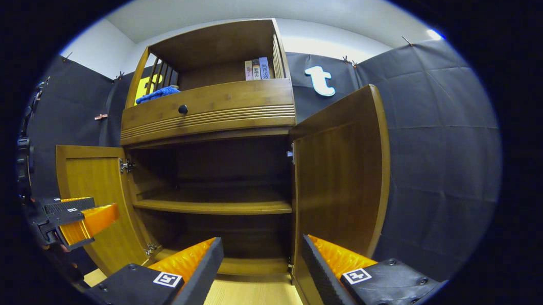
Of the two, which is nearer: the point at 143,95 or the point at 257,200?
the point at 257,200

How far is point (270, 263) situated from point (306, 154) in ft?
1.65

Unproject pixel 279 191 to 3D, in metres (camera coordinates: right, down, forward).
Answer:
(0.033, 0.170, 0.622)

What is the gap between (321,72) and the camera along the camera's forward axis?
1029 mm

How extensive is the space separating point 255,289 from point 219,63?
4.126 feet

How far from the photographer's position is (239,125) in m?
0.40

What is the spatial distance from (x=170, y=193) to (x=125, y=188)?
0.25m

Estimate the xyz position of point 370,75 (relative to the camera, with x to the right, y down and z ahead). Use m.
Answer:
(0.753, -0.670, 0.941)

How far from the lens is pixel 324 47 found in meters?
1.09

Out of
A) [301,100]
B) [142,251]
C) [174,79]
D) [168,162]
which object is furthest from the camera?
[301,100]

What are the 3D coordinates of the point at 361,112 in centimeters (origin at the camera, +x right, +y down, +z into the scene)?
(8.8, -4.5, 13.7)

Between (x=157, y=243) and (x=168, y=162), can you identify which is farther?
(x=168, y=162)

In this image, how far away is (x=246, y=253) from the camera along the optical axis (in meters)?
0.55

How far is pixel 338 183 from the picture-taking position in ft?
0.63

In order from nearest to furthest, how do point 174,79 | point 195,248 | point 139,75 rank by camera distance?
point 195,248
point 139,75
point 174,79

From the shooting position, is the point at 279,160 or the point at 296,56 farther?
the point at 296,56

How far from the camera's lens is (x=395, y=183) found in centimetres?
77.2

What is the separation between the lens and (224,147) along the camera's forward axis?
0.80m

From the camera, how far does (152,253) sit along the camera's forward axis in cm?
39.6

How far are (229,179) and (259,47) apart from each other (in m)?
0.80

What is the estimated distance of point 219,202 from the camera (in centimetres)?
48.1

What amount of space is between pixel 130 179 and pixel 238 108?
1.538ft

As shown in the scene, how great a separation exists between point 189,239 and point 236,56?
112.4 centimetres
